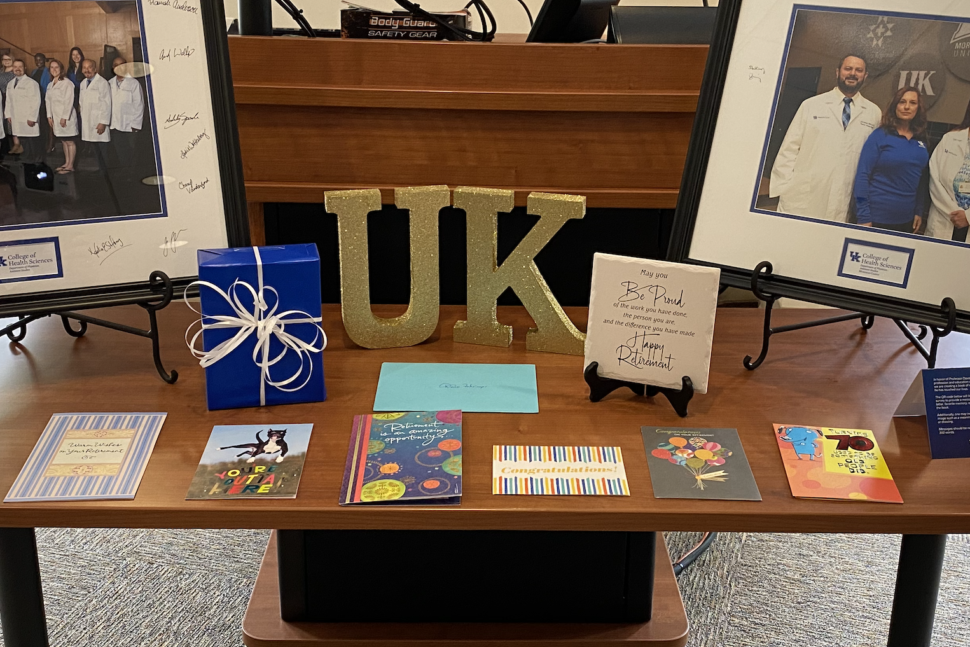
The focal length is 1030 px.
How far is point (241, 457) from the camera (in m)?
1.105
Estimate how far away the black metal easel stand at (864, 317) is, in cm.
131.5
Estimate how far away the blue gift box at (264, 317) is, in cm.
119.2
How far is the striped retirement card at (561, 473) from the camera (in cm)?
109.0
